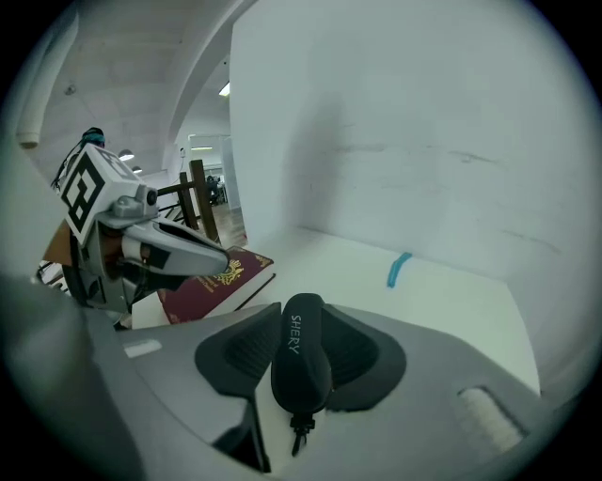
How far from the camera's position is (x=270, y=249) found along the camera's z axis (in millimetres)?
433

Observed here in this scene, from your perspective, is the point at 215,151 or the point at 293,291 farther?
the point at 215,151

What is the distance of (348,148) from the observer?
0.35 m

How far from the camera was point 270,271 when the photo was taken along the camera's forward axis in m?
0.29

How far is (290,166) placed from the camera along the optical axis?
0.49 meters

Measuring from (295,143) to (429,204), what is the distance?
44.7 cm

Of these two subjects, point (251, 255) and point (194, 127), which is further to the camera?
point (194, 127)

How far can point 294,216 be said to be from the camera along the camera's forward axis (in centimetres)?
56.8

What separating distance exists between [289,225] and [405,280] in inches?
18.22

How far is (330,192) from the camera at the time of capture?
1.428 ft

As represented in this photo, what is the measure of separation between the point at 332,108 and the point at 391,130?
0.18 metres

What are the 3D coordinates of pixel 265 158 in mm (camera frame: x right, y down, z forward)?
(-155, -344, 550)

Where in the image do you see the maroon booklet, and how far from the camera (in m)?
(211, 282), 0.239 m

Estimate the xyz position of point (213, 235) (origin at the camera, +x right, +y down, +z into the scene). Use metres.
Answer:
(-1.185, -0.045, 1.736)

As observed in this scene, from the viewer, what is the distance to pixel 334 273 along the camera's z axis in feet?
1.05

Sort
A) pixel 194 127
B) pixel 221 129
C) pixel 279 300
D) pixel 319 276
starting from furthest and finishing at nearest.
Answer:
pixel 221 129 > pixel 194 127 > pixel 319 276 > pixel 279 300

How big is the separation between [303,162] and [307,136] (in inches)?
3.48

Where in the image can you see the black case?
(299, 369)

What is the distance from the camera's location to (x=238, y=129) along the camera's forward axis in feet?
1.92
